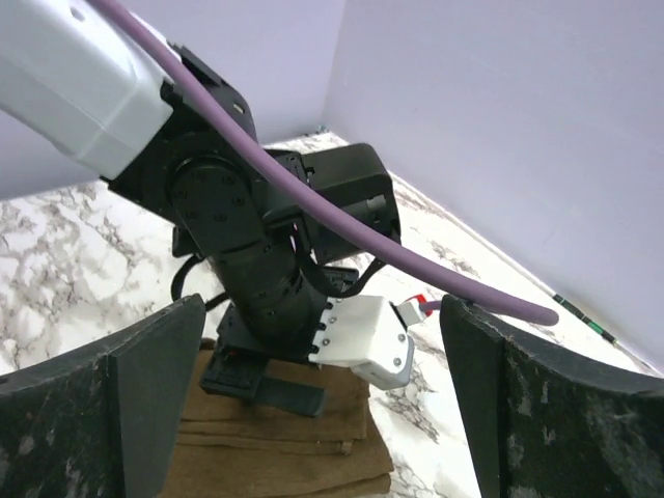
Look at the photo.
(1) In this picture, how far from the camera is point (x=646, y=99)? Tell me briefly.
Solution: 48 cm, roughly.
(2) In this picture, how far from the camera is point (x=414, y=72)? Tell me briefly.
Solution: 69 cm, roughly.
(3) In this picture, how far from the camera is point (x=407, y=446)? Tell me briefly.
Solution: 40 cm, roughly.
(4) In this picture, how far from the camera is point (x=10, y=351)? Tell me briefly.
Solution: 38 cm, roughly.
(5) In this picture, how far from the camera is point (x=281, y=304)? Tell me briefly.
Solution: 28 cm, roughly.
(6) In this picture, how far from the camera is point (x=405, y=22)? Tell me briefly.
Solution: 67 cm, roughly.
